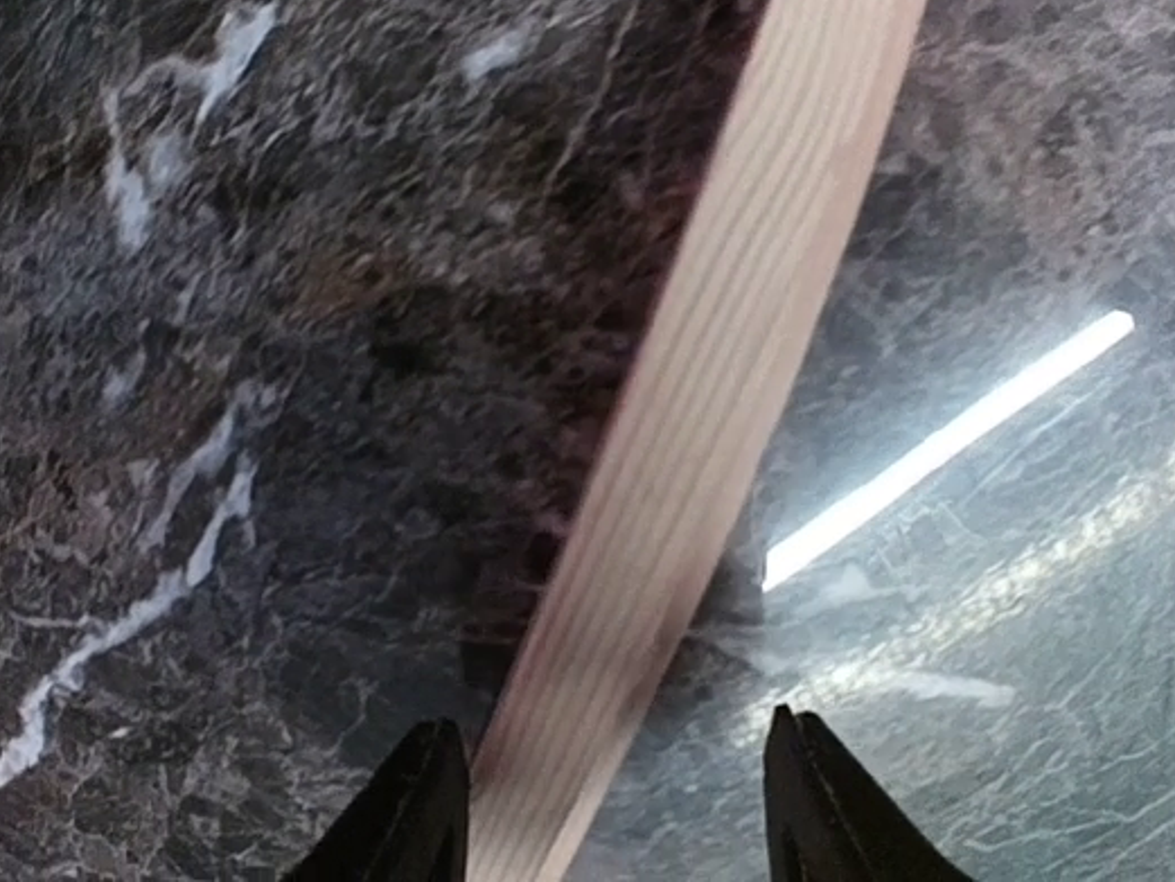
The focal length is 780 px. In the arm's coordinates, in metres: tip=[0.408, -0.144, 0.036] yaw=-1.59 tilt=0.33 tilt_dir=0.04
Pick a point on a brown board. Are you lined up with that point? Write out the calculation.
Brown board: pixel (801, 138)
Going straight down, the gripper lands at: (618, 714)
Error right in the image ≈ 0.023 m
Error up in the image ≈ 0.078 m
Image right, in the arm's axes = (cos(yaw), sin(yaw)) = (cos(-1.59), sin(-1.59)) = (-0.019, -1.000)
Image up, in the arm's axes = (-sin(yaw), cos(yaw)) = (1.000, -0.019)
Move = error right * image right + error up * image up = 0.023 * (-0.019, -1.000) + 0.078 * (1.000, -0.019) = (0.078, -0.024) m
Goal = tip + move = (0.408, -0.144) + (0.078, -0.024) = (0.486, -0.168) m
Length of the move = sqrt(0.078^2 + (-0.024)^2) = 0.082 m
Lined up (within 0.02 m)? 0.082 >= 0.02, so no
